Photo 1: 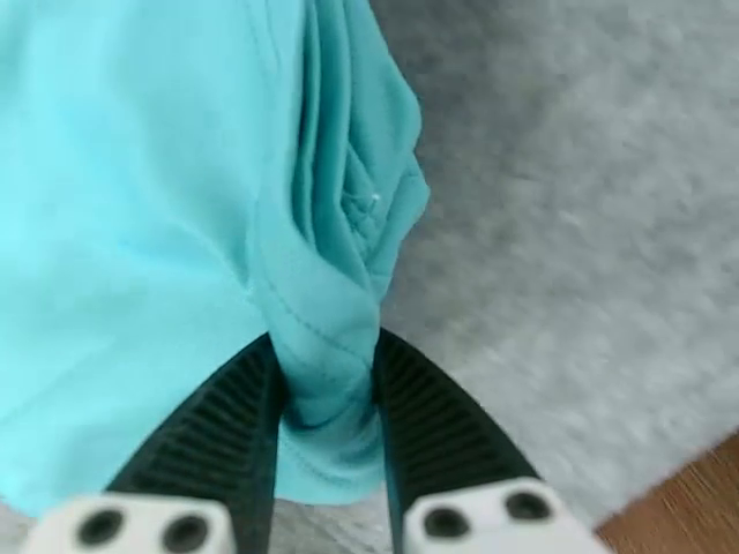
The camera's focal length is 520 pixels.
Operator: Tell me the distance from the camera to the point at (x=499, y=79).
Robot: Around 5.9 inches.
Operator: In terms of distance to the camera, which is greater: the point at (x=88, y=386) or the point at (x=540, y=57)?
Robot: The point at (x=88, y=386).
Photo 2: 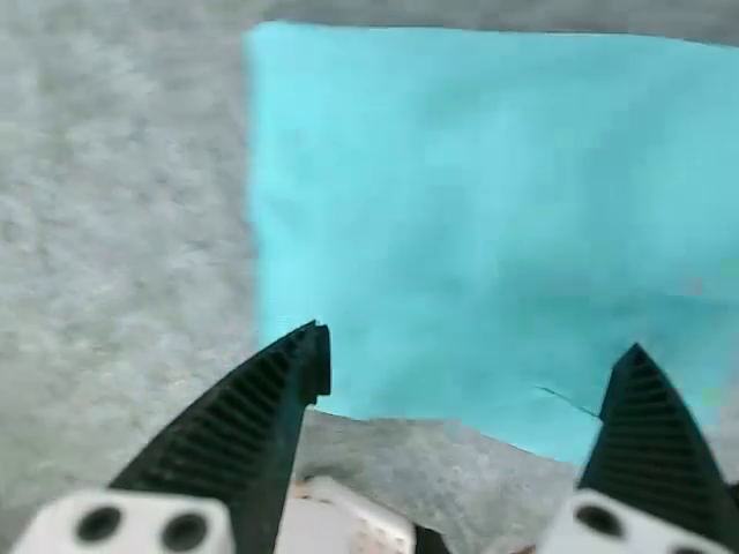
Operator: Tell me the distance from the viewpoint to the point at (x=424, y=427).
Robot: Around 9.5 inches.
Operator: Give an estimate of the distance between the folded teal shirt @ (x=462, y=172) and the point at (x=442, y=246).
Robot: Around 1.2 inches.
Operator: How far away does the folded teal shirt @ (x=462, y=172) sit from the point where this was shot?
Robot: Around 7.6 inches.
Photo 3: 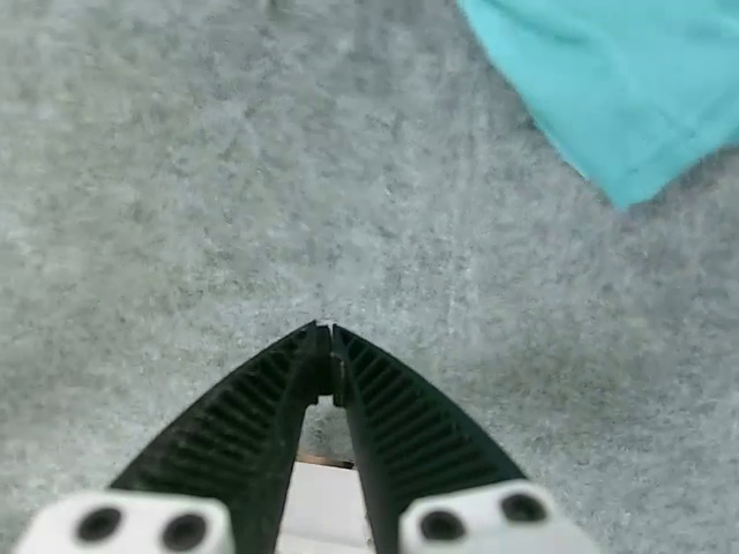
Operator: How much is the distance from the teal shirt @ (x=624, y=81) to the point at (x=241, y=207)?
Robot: Around 6.1 inches.
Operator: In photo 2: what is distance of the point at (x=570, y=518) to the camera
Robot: Around 2.9 inches.
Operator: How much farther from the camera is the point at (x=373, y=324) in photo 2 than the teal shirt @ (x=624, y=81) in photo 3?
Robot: 1.8 inches.
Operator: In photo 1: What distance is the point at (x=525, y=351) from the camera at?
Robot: Around 7.0 inches.
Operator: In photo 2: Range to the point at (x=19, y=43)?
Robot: Around 7.2 inches.
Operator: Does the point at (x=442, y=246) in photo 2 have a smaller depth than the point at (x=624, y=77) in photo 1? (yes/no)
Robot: No.
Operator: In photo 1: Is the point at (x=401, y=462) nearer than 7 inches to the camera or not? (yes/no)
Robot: Yes.
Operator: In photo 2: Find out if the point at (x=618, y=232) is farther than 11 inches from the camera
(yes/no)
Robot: No.
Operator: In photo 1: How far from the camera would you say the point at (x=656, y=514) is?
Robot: Around 7.9 inches.
